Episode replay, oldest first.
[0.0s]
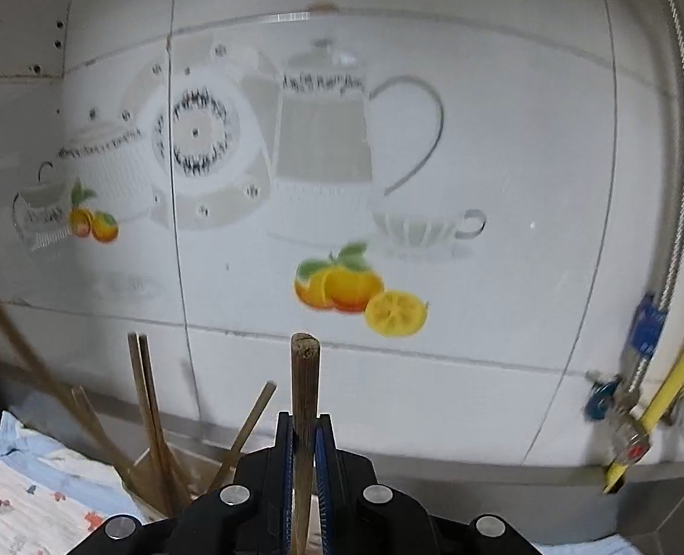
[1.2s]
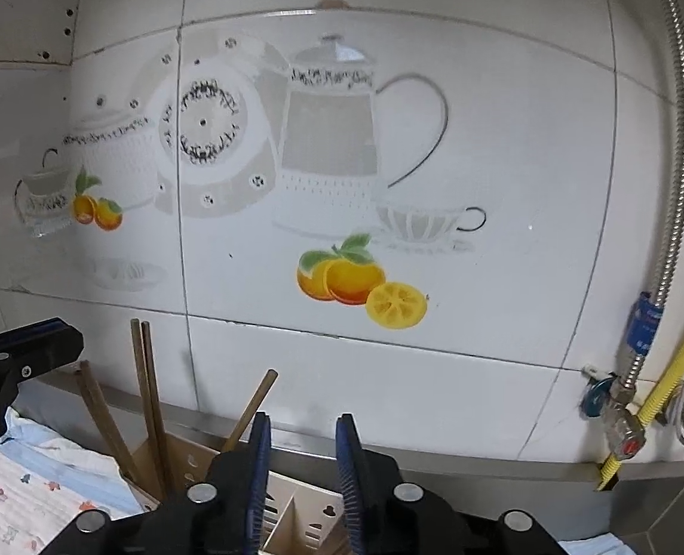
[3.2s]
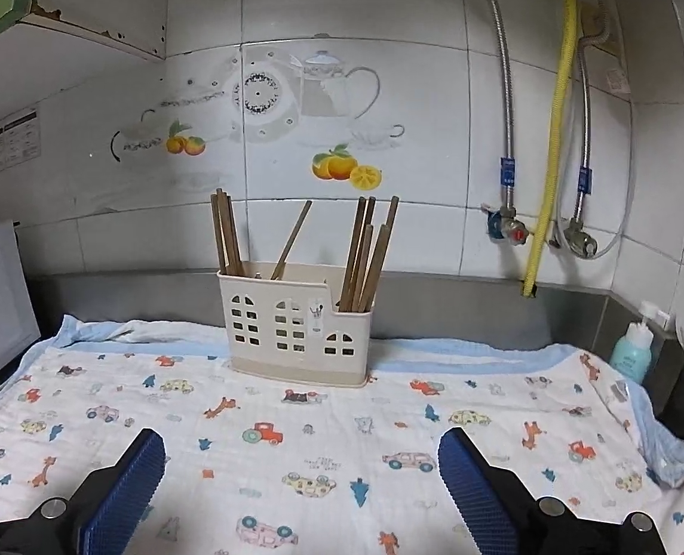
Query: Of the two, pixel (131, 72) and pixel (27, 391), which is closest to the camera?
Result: pixel (27, 391)
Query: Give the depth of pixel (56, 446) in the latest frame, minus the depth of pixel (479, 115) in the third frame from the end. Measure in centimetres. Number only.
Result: 8.5
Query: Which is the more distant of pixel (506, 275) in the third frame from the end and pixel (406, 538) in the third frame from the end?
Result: pixel (506, 275) in the third frame from the end
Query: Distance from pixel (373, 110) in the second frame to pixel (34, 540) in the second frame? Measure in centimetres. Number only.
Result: 53.4
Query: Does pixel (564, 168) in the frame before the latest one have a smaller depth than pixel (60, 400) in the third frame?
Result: yes
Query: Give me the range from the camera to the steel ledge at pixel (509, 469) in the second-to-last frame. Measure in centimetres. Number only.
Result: 29.6
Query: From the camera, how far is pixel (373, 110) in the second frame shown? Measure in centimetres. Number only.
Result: 23.3
